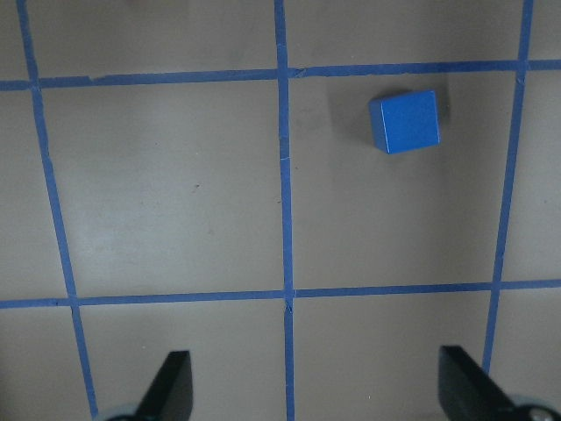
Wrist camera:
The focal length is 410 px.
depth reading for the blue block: 37 cm.
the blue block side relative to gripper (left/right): Right.
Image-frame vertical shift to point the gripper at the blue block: Up.
